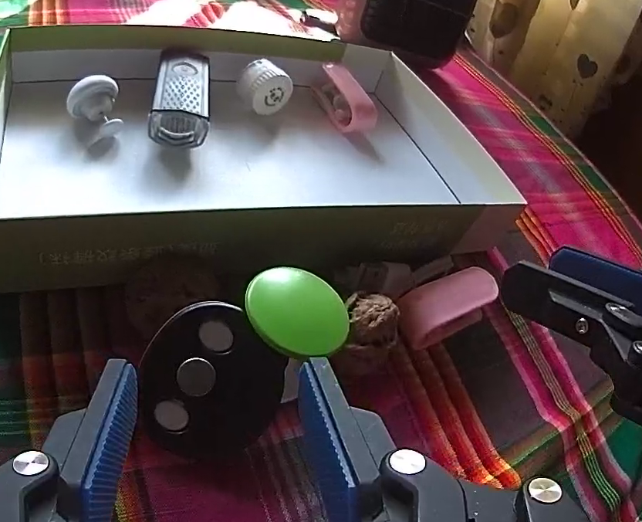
### Along the viewing direction, how far away is the green disc at (x=296, y=313)?
A: 13.9 centimeters
B: 23.9 centimeters
A

### From the camera, how far is the surface at (x=518, y=440)?
A: 7.8 centimeters
B: 17.7 centimeters
C: 5.2 centimeters
D: 11.8 centimeters
B

### I'd like the distance from the camera to the surface at (x=223, y=508).
A: 18.2 centimeters
B: 8.2 centimeters
C: 12.2 centimeters
D: 27.2 centimeters
C

### Out of the shallow box at (x=248, y=220) and the black disc at (x=210, y=382), which is closer in?
A: the black disc
B: the shallow box
A

### Report the depth value at the white round cap at (x=265, y=86).
A: 9.0 centimeters
B: 23.7 centimeters
C: 14.6 centimeters
B

### Compare the grey knob at (x=94, y=104) with the pink clip at (x=346, y=98): which one is closer to the camera?
A: the pink clip
B: the grey knob
B

